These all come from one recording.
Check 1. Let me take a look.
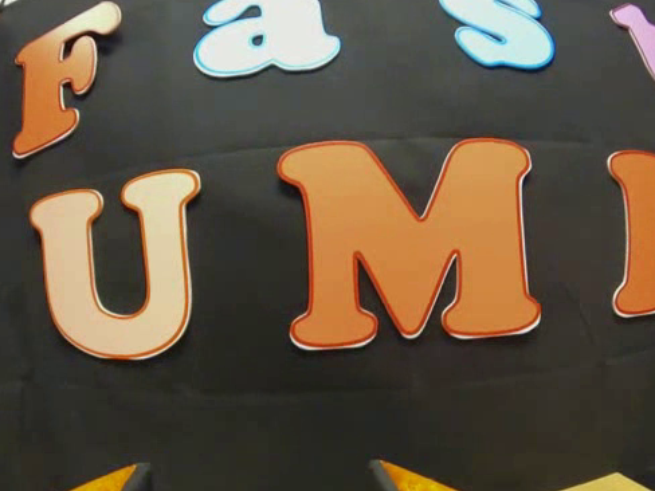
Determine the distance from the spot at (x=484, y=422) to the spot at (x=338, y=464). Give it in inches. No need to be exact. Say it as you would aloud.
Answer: Ten inches.
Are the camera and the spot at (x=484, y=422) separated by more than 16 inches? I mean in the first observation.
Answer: Yes.
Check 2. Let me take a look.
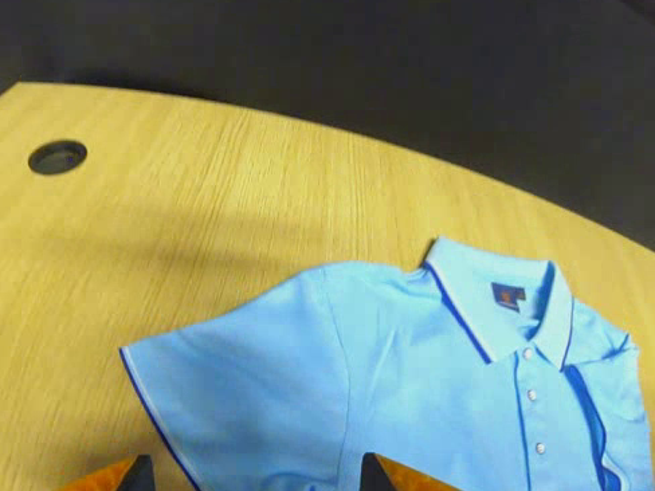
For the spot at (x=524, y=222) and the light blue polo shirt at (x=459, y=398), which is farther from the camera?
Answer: The spot at (x=524, y=222).
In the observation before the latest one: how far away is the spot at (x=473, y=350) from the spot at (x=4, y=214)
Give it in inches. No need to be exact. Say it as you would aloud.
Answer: Thirty-three inches.
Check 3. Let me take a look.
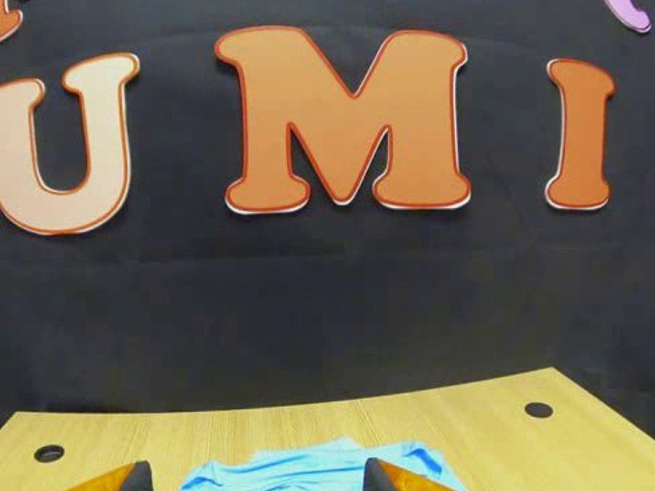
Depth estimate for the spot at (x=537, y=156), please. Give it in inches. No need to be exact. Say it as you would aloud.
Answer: Twenty-seven inches.
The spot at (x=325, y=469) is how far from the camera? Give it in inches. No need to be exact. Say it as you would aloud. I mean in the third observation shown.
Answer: Twenty-one inches.
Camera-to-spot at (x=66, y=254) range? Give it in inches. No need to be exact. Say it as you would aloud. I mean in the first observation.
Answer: Twenty-three inches.
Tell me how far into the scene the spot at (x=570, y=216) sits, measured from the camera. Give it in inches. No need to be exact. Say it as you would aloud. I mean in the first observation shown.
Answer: Twenty-five inches.
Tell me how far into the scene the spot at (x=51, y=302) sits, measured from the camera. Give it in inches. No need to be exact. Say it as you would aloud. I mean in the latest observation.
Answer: Twenty-four inches.
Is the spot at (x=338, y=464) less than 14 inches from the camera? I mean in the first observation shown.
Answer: No.
